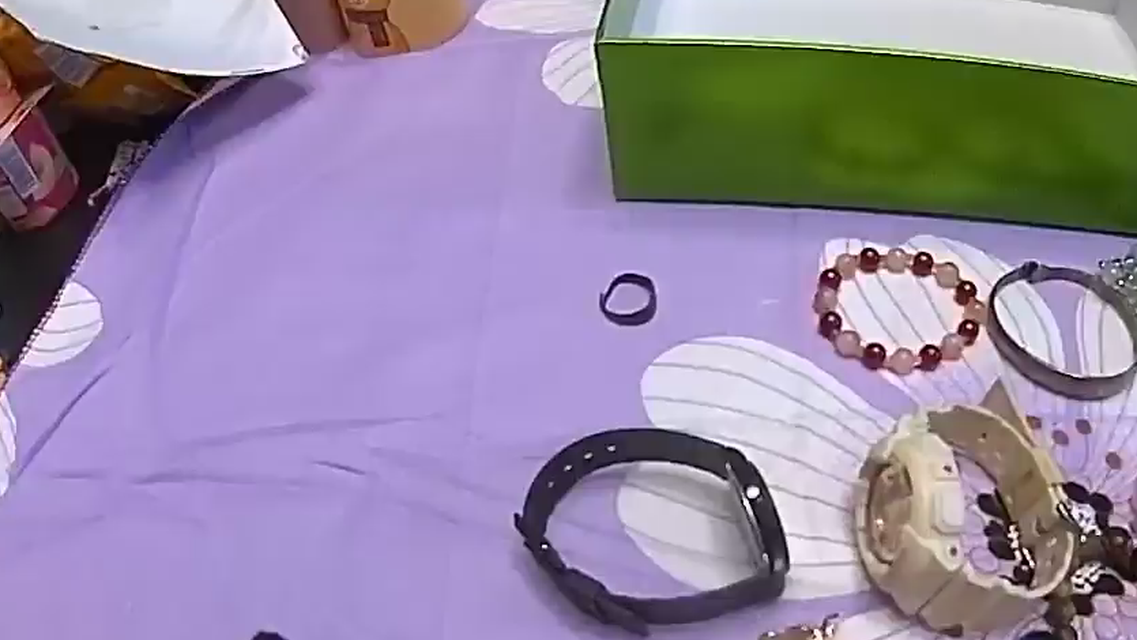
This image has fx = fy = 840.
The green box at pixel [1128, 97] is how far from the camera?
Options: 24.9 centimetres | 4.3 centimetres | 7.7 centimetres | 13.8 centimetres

24.9 centimetres

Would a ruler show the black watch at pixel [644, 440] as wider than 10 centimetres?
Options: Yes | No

No

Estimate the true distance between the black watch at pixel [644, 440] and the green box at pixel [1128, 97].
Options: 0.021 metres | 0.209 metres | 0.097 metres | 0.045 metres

0.209 metres

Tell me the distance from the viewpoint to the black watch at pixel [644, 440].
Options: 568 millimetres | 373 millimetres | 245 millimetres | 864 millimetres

245 millimetres

